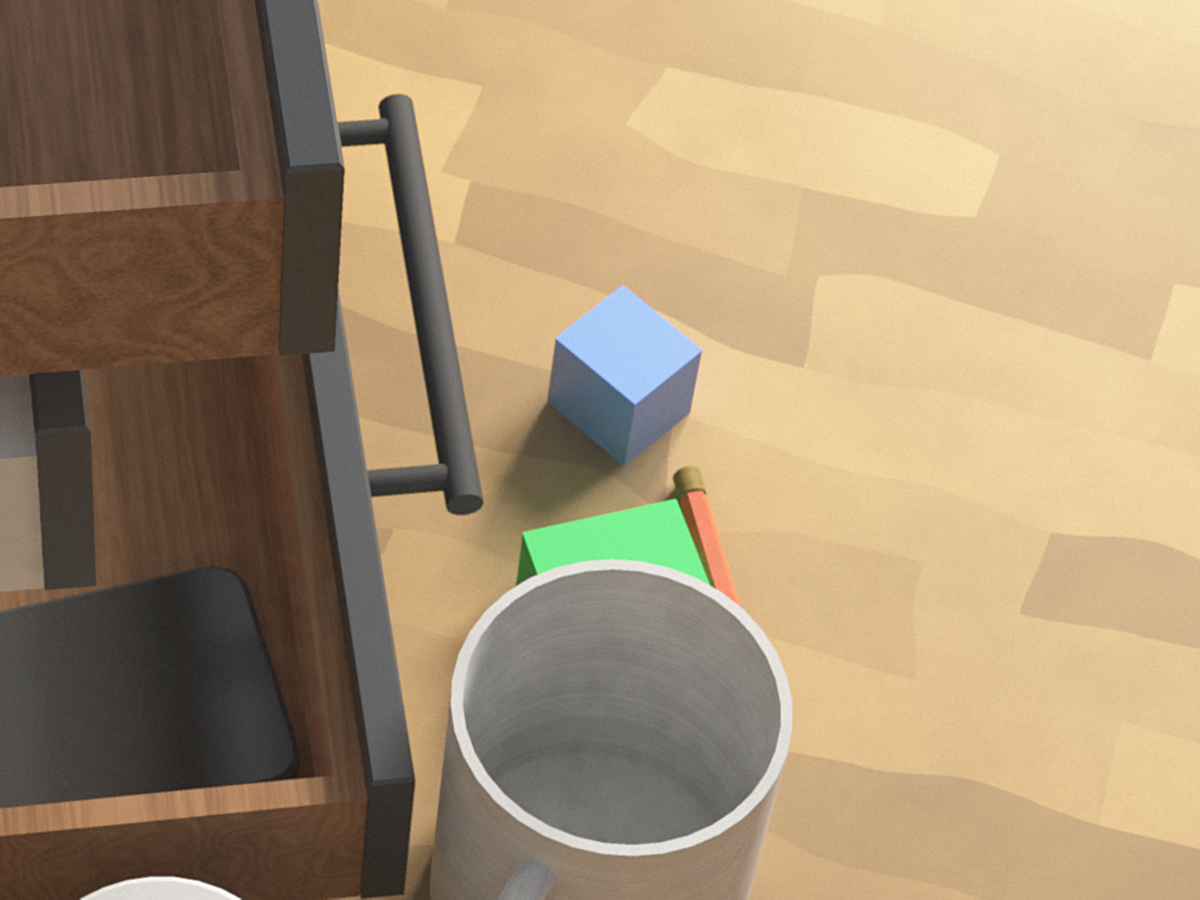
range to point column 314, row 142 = 75.5 centimetres
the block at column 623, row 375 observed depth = 110.9 centimetres
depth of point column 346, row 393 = 103.4 centimetres
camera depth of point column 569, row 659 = 102.2 centimetres
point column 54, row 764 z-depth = 102.1 centimetres
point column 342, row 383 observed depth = 103.6 centimetres
